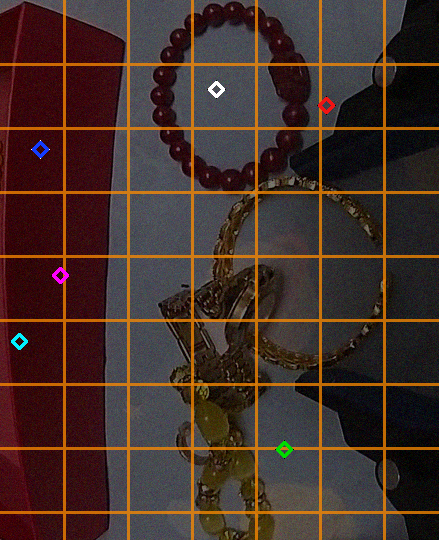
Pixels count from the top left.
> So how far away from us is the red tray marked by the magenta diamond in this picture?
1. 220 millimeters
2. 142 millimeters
2
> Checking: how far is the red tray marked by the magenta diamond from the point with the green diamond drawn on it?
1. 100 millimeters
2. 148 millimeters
1
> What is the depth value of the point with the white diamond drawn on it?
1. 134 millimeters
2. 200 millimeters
1
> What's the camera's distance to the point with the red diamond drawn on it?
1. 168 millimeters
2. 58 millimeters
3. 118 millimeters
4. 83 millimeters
3
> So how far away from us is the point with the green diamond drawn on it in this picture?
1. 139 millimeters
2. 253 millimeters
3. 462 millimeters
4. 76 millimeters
1
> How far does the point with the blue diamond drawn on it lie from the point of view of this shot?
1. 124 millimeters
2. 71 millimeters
1
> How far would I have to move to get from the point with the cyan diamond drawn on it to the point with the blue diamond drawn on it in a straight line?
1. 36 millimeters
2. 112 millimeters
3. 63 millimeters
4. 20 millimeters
3
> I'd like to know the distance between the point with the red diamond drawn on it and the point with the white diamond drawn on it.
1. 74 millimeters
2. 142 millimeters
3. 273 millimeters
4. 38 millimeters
4
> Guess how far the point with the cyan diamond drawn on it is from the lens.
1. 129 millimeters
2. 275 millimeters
1
